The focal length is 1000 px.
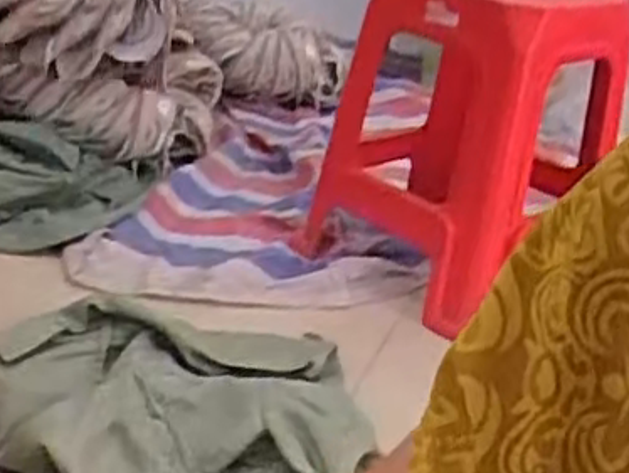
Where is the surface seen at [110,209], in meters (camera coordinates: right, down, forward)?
(-0.342, -0.045, 1.663)

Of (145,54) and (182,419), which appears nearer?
(182,419)

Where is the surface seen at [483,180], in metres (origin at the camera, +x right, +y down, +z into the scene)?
(0.231, -0.076, 1.381)

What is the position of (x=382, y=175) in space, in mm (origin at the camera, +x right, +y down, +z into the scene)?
(120, -107, 1784)

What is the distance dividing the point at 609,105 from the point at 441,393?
133.1cm

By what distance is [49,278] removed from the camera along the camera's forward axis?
147.8cm

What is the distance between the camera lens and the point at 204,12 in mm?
2028

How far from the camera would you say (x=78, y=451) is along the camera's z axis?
3.411 ft

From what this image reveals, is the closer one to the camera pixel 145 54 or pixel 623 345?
pixel 623 345

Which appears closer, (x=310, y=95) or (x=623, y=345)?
(x=623, y=345)

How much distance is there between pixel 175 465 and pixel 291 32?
131.3 cm

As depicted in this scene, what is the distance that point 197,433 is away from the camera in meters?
1.100

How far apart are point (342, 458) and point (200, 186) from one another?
2.902 feet

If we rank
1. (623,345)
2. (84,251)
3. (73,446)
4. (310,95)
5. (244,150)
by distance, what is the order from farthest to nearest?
(310,95) > (244,150) > (84,251) > (73,446) > (623,345)

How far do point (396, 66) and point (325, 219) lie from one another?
86.1 centimetres

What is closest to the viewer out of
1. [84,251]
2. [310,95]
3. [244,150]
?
[84,251]

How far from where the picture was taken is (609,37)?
146.6 cm

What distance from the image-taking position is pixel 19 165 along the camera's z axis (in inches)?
64.49

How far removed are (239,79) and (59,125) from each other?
0.445 metres

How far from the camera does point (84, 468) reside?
3.380 ft

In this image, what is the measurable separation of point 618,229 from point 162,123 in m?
1.632

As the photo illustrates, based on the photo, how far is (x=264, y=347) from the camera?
1353 mm

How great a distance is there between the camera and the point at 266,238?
5.484 ft
